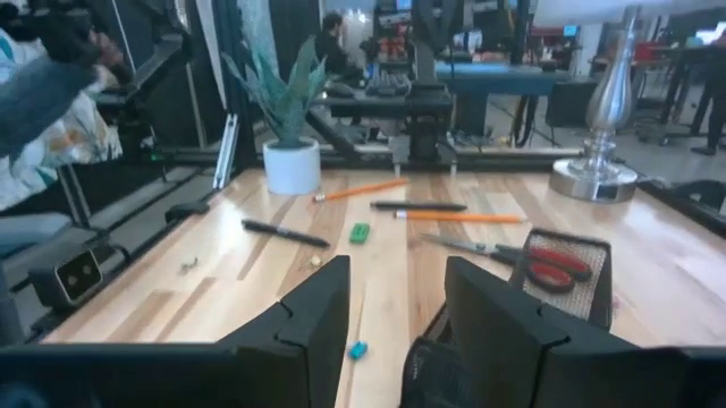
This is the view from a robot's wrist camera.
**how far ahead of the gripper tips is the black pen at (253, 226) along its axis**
Roughly 36.7cm ahead of the tips.

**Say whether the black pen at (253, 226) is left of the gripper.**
Yes

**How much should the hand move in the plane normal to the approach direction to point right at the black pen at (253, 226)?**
Move the gripper 16.3cm left and 14.7cm down.

